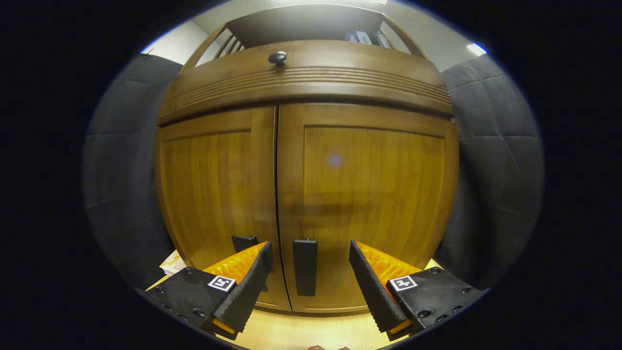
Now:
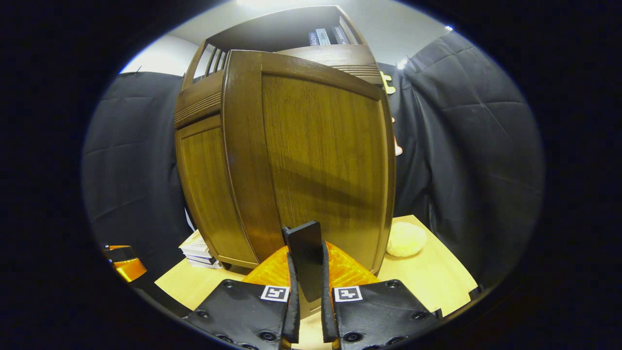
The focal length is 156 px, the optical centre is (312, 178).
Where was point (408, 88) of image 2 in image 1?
hidden
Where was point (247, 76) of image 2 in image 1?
moved
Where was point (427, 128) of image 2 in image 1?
hidden
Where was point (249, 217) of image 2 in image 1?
moved
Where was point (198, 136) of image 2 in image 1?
[184, 141]
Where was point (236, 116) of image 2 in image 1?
moved
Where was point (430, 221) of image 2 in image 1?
hidden
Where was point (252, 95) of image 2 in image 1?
moved
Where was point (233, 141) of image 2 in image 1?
moved
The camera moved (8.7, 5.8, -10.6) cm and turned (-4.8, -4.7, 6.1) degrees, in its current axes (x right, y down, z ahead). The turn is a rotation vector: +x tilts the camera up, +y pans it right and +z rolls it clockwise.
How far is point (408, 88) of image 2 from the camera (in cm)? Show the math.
Match in image 1: hidden, so can't triangulate
Depth: about 86.2 cm
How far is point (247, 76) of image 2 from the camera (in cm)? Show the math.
Match in image 1: it moved, so can't triangulate
Depth: about 10.0 cm
